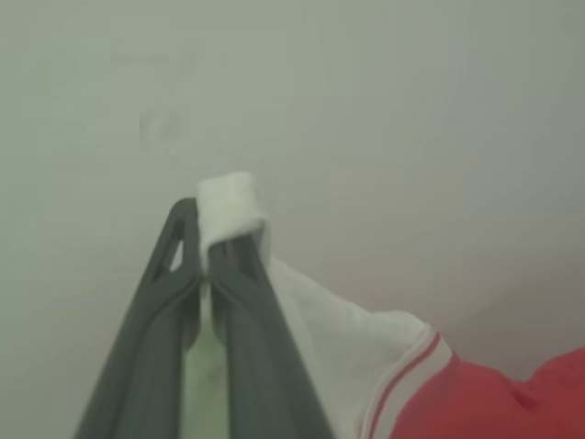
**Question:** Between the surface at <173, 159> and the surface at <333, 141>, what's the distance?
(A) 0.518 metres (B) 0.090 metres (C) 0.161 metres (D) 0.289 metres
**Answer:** B

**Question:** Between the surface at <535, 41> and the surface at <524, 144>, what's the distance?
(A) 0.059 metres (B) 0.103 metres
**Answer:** A

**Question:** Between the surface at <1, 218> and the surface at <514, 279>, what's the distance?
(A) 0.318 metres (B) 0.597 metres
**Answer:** A

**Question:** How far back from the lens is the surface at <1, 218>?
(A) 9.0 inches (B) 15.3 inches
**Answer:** A

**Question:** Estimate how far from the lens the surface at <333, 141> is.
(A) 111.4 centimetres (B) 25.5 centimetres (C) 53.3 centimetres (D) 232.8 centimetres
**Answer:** B

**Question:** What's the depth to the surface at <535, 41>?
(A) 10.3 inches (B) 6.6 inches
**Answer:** A

